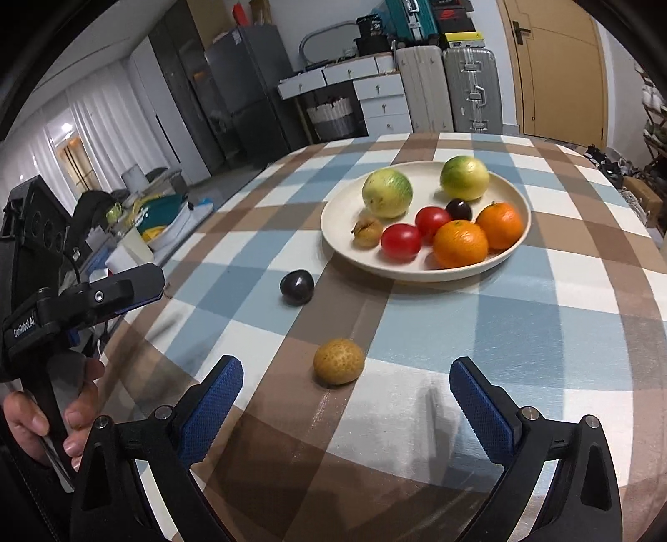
Okay, the surface at (x=332, y=462) versus the surface at (x=467, y=333): which one's closer to the camera? Return JSON.
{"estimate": "surface at (x=332, y=462)"}
Checking: how far is the surface at (x=201, y=165) from my camera right now (m)? Return JSON.
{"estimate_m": 2.637}
How much distance separates the camera from the surface at (x=301, y=199) (m)? Return JSON.
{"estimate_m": 0.350}
Less than 0.2 meters from the camera: is that where the surface at (x=530, y=347) is? Return JSON.
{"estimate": true}
